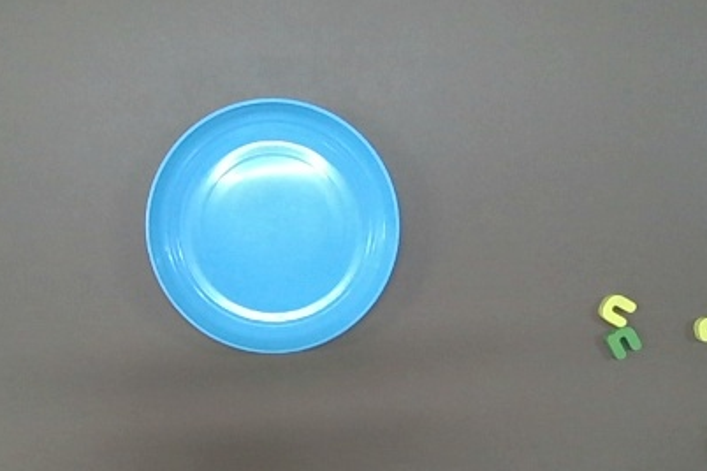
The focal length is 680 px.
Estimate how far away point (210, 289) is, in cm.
55.2
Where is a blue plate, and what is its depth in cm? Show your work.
Position in the image: (275, 224)
Edge pixels: (145, 226), (400, 226)
Size in the image = 400 - 145 = 255 px
Actual size ≈ 19.8 cm
Depth = focal length × actual size / size in the image = 680 × 19.8 / 255 = 52.8 cm
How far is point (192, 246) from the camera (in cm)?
54.7
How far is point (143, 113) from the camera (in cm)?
54.2
